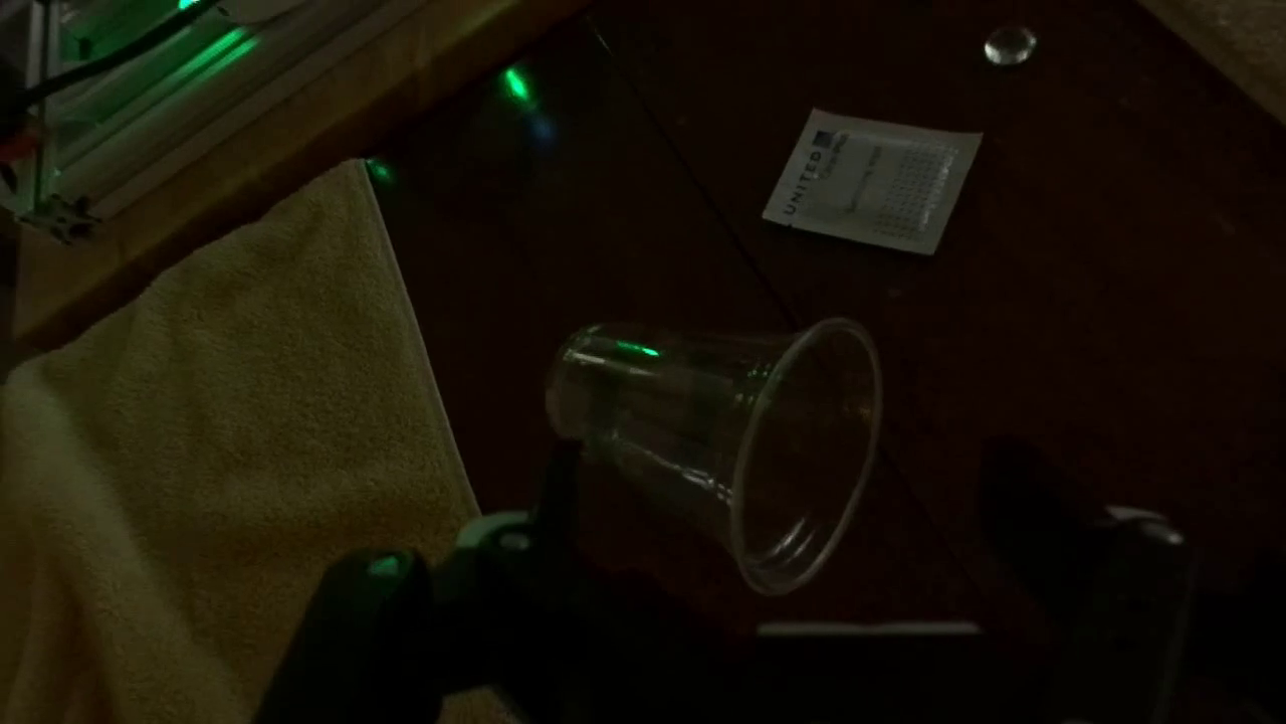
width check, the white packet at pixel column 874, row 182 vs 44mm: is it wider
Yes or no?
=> Yes.
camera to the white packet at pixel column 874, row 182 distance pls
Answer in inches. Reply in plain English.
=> The camera sees the white packet at pixel column 874, row 182 at a depth of 12.8in.
